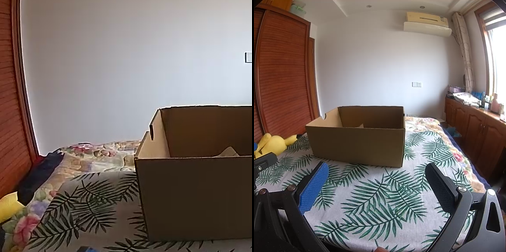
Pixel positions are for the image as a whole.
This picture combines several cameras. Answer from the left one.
> How much distance separates the camera from the surface at (114, 87) in metres? Return JSON.
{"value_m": 2.16}
> What's the camera depth reading for the surface at (65, 105) in metres? Return JSON.
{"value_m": 2.25}
> Tell me how far it is between the surface at (65, 105) and the surface at (241, 90). Give it in metres. Return JSON.
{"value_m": 1.45}
> Is the surface at (100, 140) at less than 4 m from the camera? Return JSON.
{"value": true}
> From where this photo was taken, how far away is the surface at (197, 99) in metres? Return JSON.
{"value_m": 2.10}
> Judging from the image, how far is the surface at (100, 140) from the surface at (114, 87) in metres? Return JSON.
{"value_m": 0.46}
